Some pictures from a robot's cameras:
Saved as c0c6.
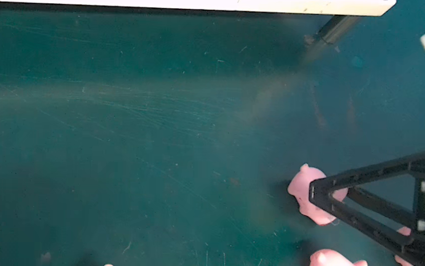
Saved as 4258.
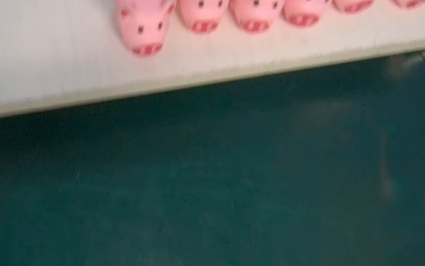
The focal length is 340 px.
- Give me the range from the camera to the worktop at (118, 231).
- 9.4 inches
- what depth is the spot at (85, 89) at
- 7.5 inches
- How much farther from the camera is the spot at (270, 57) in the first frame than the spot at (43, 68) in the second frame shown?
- 8.2 inches
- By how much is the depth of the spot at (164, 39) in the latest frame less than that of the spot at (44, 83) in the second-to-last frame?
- 1.4 inches
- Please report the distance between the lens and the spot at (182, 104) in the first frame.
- 12.0 inches
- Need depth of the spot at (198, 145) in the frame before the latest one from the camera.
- 11.6 inches
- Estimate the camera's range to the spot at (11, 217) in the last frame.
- 8.4 inches
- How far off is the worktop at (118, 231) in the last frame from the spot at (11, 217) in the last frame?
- 3.1 inches
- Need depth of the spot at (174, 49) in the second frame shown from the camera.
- 8.4 inches
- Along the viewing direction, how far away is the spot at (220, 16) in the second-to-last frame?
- 15.0 inches
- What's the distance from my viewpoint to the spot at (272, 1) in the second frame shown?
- 8.6 inches
